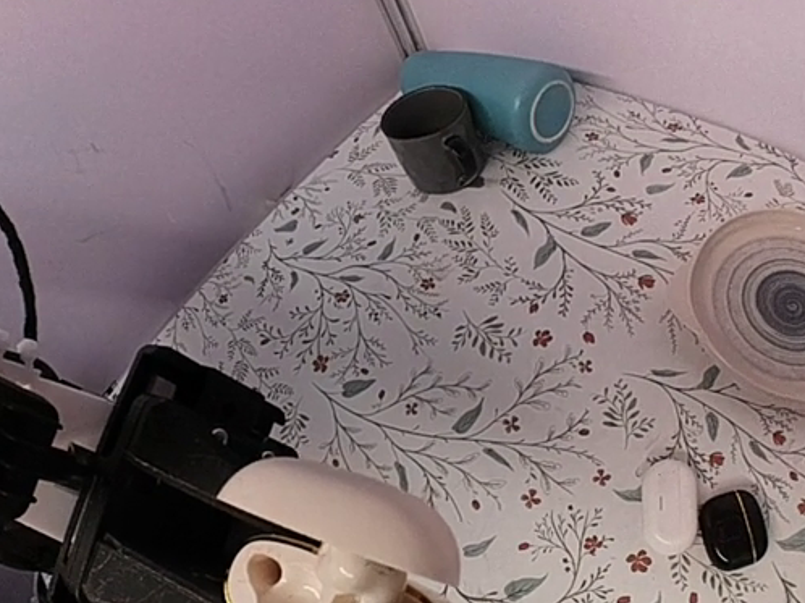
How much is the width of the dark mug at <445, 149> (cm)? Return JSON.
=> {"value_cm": 8.2}
